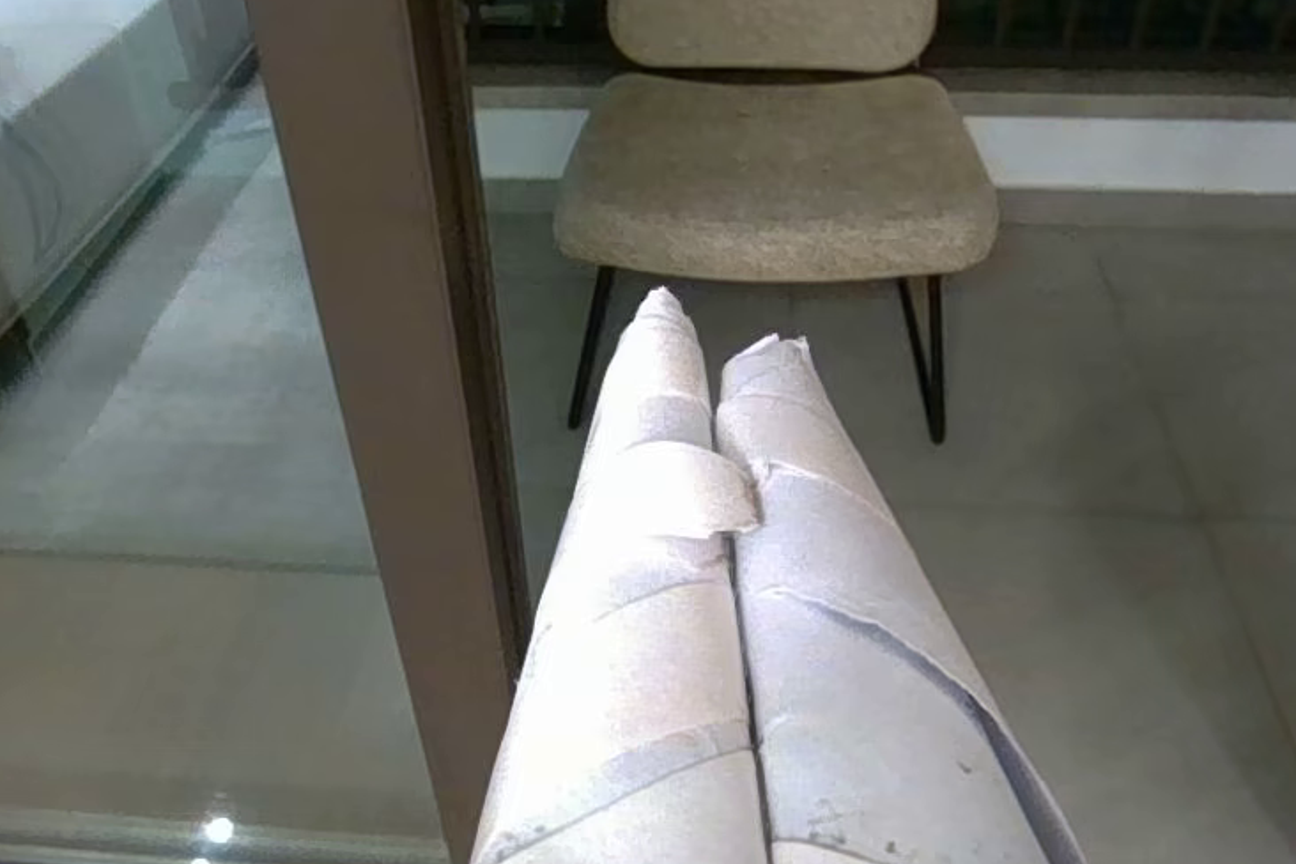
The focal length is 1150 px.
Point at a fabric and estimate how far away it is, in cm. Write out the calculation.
Location: (755, 183)
Opposite edges: (564, 177), (989, 179)
Span in the image = sqrt((989 - 564)**2 + (179 - 177)**2) = 425 px
Actual span ~ 58.6 cm
Depth = focal length * actual span / span in the image = 1150 * 58.6 / 425 = 158.6 cm
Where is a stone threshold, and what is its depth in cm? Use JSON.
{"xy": [999, 94], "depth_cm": 199.2}
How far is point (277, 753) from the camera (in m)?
1.02
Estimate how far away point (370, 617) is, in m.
0.87
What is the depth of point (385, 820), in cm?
108.1
